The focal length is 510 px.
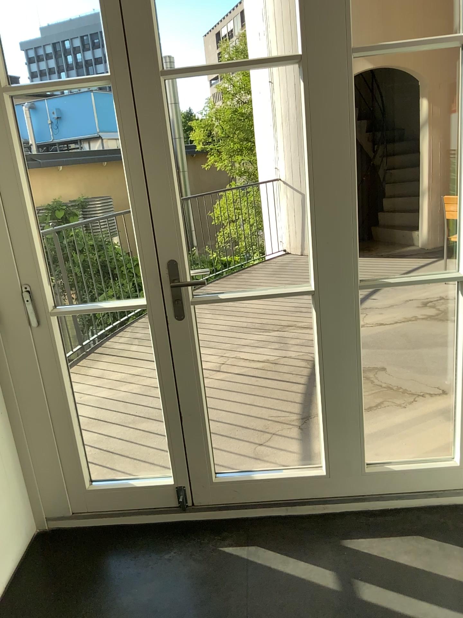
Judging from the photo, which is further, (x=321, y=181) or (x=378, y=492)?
(x=378, y=492)

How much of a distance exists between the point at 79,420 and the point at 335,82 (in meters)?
1.63

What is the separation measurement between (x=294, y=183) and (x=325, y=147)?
6.3 inches

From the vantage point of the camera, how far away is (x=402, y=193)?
4.22 m

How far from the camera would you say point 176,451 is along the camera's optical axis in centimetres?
210

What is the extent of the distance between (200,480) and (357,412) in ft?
2.30

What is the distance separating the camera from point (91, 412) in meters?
2.77

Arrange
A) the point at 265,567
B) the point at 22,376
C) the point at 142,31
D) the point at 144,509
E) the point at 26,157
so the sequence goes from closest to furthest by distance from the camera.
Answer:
the point at 142,31
the point at 265,567
the point at 22,376
the point at 144,509
the point at 26,157

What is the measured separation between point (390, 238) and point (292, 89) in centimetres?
281

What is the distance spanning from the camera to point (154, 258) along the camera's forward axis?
73.5 inches

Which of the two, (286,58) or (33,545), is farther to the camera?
(33,545)

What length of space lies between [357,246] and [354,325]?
0.29 meters

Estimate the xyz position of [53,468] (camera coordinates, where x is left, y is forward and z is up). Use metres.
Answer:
(0.74, 2.13, -0.67)

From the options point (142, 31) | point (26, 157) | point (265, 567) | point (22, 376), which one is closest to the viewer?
point (142, 31)

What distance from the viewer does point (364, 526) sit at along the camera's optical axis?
2.04 meters

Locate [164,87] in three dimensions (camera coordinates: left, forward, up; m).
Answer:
(0.23, 1.71, 0.73)

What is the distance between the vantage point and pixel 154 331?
196cm

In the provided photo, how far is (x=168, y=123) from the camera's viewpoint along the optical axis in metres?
1.73

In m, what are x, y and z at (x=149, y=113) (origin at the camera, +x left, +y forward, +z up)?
(0.28, 1.72, 0.65)

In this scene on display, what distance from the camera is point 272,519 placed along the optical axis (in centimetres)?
213

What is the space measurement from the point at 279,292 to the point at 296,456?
1.13 meters

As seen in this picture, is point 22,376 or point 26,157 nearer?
point 22,376

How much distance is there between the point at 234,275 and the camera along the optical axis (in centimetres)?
207
